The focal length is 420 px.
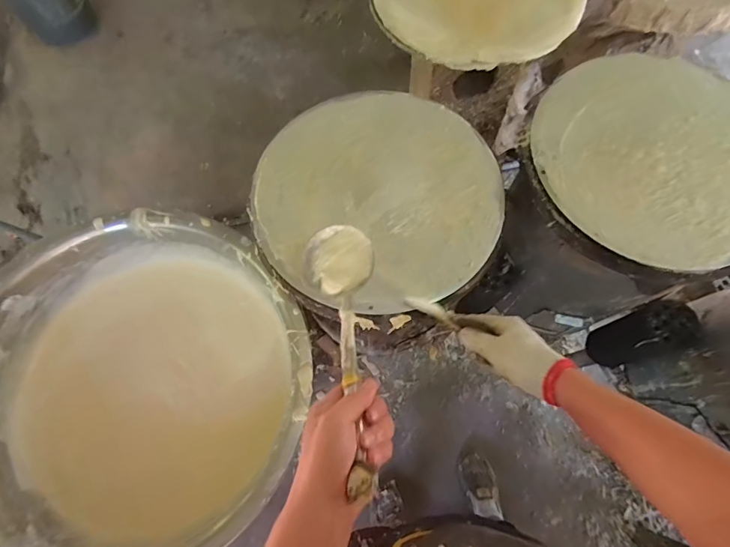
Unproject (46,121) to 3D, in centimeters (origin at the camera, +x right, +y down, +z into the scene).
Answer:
(-140.5, -67.0, 185.6)

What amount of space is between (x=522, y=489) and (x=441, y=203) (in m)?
1.05

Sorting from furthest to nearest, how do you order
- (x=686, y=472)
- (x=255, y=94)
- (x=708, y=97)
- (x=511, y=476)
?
(x=255, y=94) > (x=511, y=476) > (x=708, y=97) > (x=686, y=472)

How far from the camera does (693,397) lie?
81.4 centimetres

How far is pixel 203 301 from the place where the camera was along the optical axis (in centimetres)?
79.3

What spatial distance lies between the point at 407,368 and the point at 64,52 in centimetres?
219.1

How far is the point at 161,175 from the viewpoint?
1.78 m

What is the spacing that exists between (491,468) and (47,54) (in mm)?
2624

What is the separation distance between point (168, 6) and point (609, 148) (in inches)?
95.11

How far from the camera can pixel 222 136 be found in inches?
72.77

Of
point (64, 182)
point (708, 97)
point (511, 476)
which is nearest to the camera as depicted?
point (708, 97)

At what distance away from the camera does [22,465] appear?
68.4 centimetres

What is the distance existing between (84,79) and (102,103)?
0.591 feet

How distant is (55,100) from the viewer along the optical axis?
1.90 meters

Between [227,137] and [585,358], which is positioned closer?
[585,358]

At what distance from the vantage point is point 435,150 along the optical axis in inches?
26.43

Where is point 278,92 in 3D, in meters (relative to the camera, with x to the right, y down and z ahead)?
(-0.392, -0.820, 1.905)

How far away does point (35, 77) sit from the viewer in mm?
1978

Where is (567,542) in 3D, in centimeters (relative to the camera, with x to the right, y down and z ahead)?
(58.0, 76.8, 120.2)

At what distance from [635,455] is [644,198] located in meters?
0.41

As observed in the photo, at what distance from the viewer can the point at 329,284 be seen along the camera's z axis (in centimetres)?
54.9

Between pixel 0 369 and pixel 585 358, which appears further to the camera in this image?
pixel 585 358

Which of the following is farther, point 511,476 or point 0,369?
point 511,476
